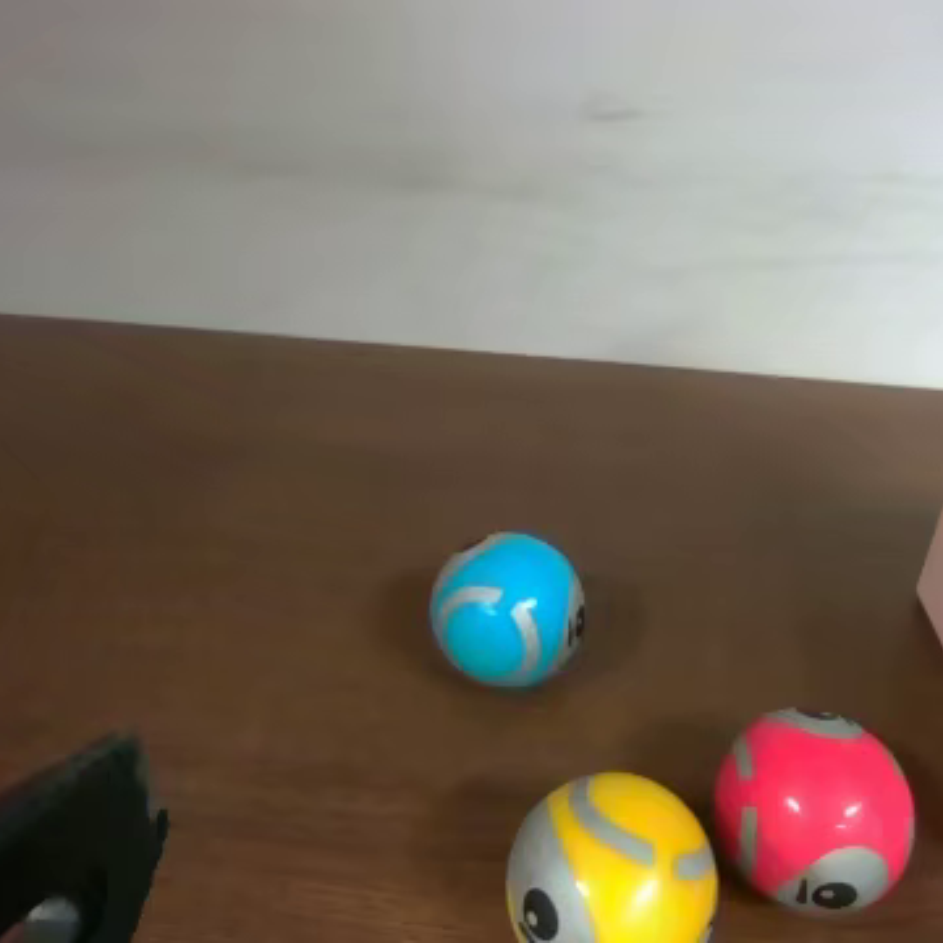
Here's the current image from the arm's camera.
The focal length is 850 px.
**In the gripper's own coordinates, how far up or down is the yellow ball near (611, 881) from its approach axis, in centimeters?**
11.8 cm down

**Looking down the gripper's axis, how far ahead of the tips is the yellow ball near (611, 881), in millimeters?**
79 mm

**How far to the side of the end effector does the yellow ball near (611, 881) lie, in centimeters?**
1.1 cm to the right

